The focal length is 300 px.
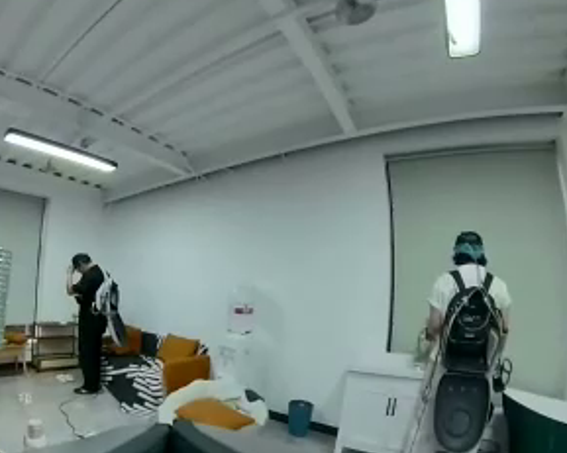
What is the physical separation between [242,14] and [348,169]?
1.650 m

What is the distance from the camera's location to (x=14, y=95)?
1.672 meters

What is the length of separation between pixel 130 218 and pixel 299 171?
99.44 inches

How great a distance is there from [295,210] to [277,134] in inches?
30.98

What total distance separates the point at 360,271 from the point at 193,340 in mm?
1903

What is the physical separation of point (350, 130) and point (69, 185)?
3.817 metres

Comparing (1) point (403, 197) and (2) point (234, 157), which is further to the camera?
(2) point (234, 157)

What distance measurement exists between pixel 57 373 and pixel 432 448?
407.7 centimetres

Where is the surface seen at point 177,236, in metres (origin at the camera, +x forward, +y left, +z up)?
(3.520, 1.282, -0.098)

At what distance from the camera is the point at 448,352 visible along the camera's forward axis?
1.652m

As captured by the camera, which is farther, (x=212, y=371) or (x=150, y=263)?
(x=150, y=263)

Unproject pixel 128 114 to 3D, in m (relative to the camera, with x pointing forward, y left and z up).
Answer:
(2.503, 1.365, 1.109)

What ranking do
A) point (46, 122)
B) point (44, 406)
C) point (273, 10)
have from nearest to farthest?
point (273, 10) → point (44, 406) → point (46, 122)

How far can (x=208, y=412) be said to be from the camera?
189.0cm

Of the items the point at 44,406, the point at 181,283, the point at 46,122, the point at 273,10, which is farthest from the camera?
the point at 181,283

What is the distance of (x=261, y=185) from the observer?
10.586 ft

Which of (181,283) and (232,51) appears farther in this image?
(181,283)

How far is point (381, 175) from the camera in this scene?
2.819 meters

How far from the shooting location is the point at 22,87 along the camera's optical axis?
172.2 cm

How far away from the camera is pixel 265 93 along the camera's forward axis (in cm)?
249.8

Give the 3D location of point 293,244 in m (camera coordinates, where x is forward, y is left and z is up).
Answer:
(2.957, -0.098, -0.167)

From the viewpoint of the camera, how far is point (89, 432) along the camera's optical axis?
167.4cm

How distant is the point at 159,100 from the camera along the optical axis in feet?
7.882
